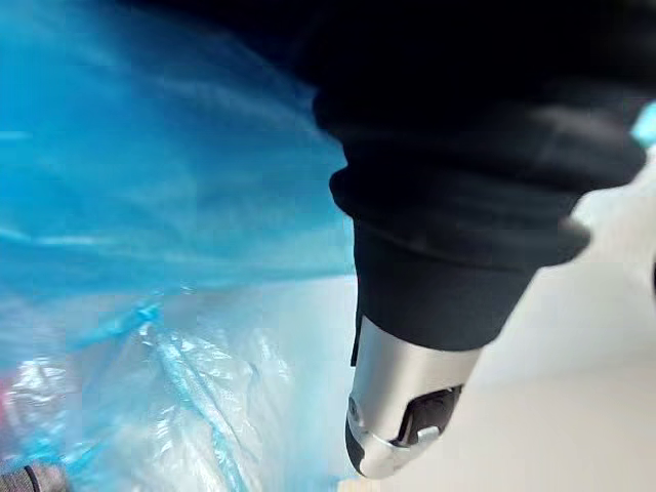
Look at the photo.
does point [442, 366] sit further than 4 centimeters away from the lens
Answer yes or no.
yes
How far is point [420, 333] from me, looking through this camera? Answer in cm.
7.5 centimeters
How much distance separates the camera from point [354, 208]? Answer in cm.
6.7 centimeters
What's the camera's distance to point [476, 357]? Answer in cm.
8.0 centimeters
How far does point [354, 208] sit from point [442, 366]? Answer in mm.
47 millimeters
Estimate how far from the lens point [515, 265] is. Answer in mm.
62 millimeters
